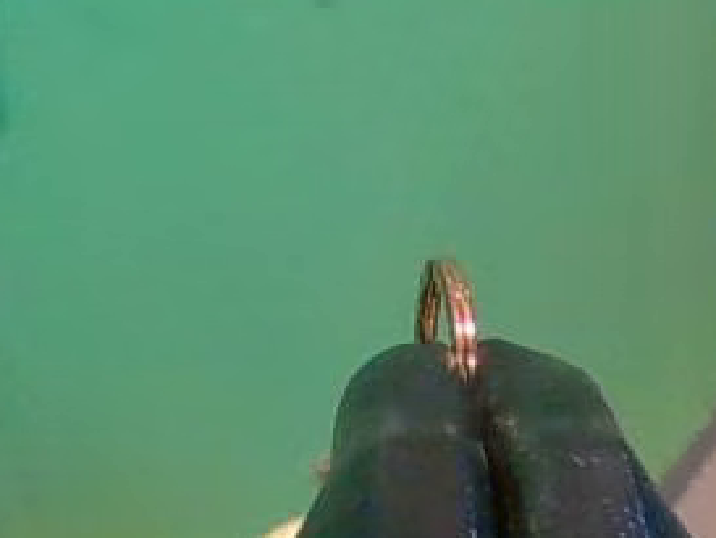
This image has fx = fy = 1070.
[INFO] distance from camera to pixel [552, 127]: 337 millimetres
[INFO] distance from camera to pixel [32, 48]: 199 millimetres
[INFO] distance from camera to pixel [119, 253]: 220 millimetres
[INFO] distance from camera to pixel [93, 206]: 214 millimetres
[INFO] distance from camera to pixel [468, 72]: 300 millimetres
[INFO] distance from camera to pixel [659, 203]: 405 millimetres
